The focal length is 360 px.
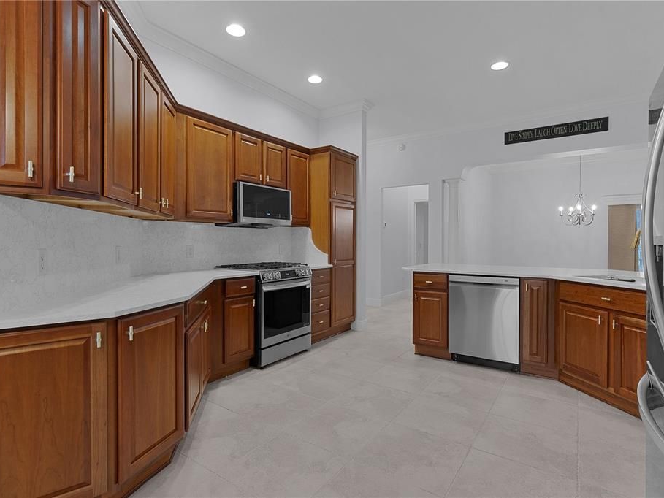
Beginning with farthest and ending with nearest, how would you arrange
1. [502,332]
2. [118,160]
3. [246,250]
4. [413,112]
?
[413,112] → [246,250] → [502,332] → [118,160]

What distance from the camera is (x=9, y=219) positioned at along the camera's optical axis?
1.64 metres

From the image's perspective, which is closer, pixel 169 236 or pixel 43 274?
pixel 43 274

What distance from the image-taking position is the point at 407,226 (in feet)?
27.2

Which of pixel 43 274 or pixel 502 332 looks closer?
pixel 43 274

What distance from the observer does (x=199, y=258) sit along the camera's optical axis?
3700 millimetres

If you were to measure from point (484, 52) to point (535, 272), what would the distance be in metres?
2.23

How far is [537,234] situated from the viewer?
27.8 feet

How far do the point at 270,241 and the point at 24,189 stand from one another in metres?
3.08

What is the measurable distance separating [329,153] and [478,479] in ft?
11.8

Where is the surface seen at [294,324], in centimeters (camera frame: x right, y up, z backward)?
(-39, -80, -383)

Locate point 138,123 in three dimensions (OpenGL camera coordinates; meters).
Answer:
(-1.20, 0.78, -2.25)

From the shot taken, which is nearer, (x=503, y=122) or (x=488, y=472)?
(x=488, y=472)

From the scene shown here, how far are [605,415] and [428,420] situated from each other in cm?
126

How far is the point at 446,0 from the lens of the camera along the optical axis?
2841 mm

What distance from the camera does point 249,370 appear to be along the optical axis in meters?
3.43

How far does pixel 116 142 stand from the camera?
1942 millimetres

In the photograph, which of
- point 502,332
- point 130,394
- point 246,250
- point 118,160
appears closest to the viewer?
point 130,394

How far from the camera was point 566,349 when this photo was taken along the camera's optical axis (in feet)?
10.0

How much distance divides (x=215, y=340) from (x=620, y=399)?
311 centimetres

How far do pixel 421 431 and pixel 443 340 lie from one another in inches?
59.7

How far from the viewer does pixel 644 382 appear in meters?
1.15

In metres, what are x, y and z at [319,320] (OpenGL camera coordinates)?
(-0.15, -0.84, -4.29)
